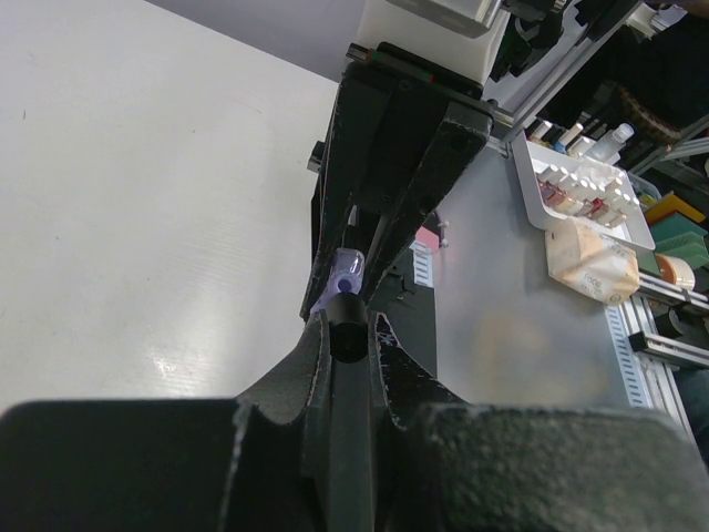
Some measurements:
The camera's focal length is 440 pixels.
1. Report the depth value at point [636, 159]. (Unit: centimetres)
approximately 185.4 cm
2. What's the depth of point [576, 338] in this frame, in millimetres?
approximately 658 mm
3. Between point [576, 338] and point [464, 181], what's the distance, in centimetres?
approximately 30.6 cm
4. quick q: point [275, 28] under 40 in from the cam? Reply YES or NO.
YES
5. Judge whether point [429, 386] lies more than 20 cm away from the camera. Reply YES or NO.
NO
